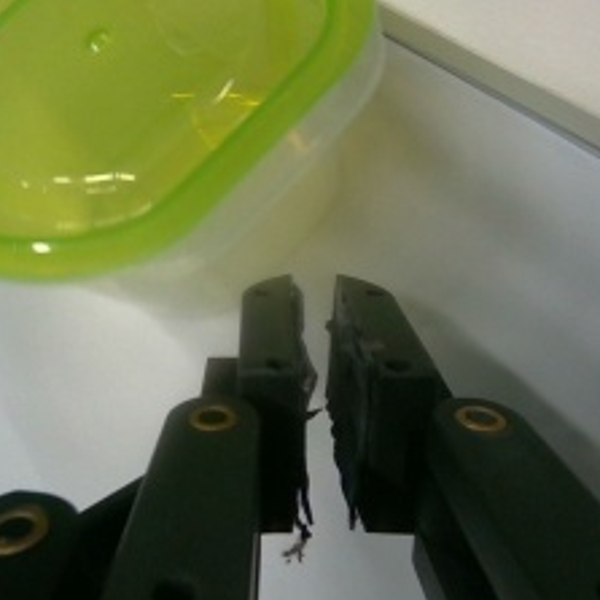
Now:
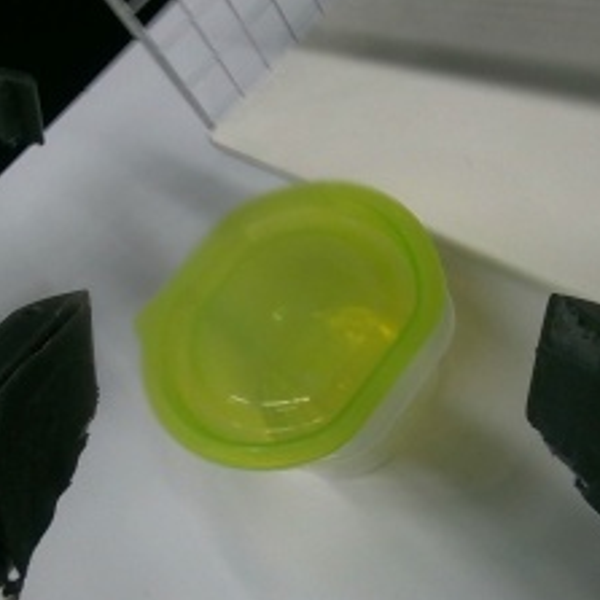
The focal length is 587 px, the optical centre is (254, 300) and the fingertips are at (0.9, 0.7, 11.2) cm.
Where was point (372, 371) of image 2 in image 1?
[229, 136]
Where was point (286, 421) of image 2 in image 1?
[92, 207]
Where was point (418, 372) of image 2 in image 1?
[305, 146]
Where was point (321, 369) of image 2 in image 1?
[161, 135]
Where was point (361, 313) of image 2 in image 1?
[232, 47]
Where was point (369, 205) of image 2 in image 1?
out of view
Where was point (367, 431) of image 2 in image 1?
[207, 232]
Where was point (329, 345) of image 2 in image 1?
[176, 97]
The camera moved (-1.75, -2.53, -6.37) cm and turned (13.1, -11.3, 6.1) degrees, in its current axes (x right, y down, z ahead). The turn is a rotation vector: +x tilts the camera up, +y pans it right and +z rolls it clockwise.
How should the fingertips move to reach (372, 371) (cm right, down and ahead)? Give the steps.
Same point in image 1: (229, 136)
Lens distortion: small
With the camera's turn undone = (229, 136) rotated by (-13.1, 11.3, -6.1) degrees = (335, 271)
Shift in y = 271 - 371 = -100 px
Pixels from centre = 271 - 300 = -29 px
Depth = (focal length * move down - pixels from centre * move ahead) / shift = (587 * (-2.53) - (-29) * (-6.37)) / (-100) = (-1485.11 - 184.73) / (-100) = -1669.84 / (-100) = 16.7 cm
Right of the camera = (x - centre x) * depth / focal length = (372 - 254) * 16.7 / 587 = 3.4 cm
Down from the camera = (y - centre y) * depth / focal length = (371 - 300) * 16.7 / 587 = 2.0 cm
Offset = (right, down, depth) - fingertips = (3.4, 2.0, 16.7) - (0.9, 0.7, 11.2) = (2.5, 1.3, 5.5) cm
Would the fingertips close on that exact spot? no
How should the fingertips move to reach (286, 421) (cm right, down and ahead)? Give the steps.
Same point in image 1: (92, 207)
Lens distortion: small
With the camera's turn undone = (92, 207) rotated by (-13.1, 11.3, -6.1) degrees = (211, 354)
Shift in x = 211 - 286 = -75 px
Pixels from centre = 211 - 254 = -43 px
Depth = (focal length * move right - pixels from centre * move ahead) / shift = (587 * (-1.75) - (-43) * (-6.37)) / (-75) = (-1027.25 - 273.91) / (-75) = -1301.16 / (-75) = 17.3 cm
Right of the camera = (x - centre x) * depth / focal length = (286 - 254) * 17.3 / 587 = 0.9 cm
Down from the camera = (y - centre y) * depth / focal length = (421 - 300) * 17.3 / 587 = 3.6 cm
Offset = (right, down, depth) - fingertips = (0.9, 3.6, 17.3) - (0.9, 0.7, 11.2) = (0.0, 2.9, 6.1) cm
Would the fingertips close on that exact spot? no
